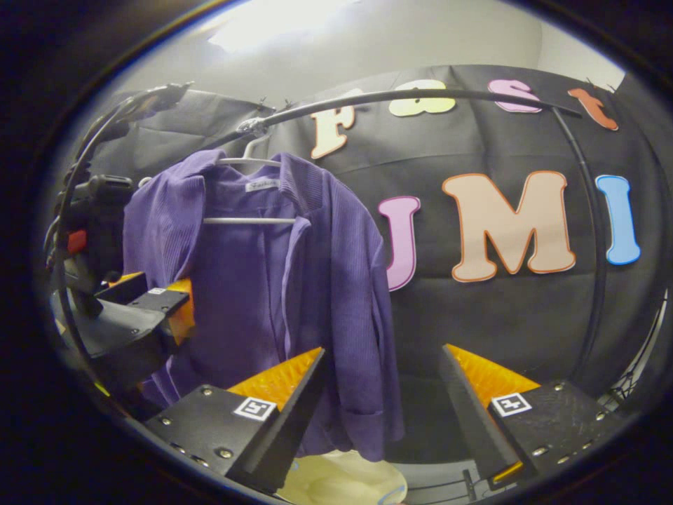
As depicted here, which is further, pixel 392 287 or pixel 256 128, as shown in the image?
pixel 392 287

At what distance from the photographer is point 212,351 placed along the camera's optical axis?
0.23 metres

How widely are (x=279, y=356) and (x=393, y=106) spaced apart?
2.822 feet

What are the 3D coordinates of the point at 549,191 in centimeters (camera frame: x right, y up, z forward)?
(51.6, 18.5, 34.8)

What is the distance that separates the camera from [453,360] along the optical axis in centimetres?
10.6

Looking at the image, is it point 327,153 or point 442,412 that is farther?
point 327,153

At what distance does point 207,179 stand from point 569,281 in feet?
2.49

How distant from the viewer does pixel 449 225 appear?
499mm

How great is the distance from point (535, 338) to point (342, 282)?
1.719 ft

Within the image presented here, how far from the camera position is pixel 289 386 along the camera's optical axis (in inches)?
3.64

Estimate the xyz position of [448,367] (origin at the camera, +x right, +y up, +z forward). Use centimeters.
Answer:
(6.6, -8.2, 10.9)

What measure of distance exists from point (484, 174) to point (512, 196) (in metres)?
0.09

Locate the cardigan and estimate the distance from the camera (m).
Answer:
(261, 294), 0.274 m

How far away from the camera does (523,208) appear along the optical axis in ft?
1.28

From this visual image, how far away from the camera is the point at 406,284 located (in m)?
0.56

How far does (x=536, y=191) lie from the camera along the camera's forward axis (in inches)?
14.52

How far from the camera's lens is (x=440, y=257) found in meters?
0.52

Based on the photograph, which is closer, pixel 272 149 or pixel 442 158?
pixel 442 158
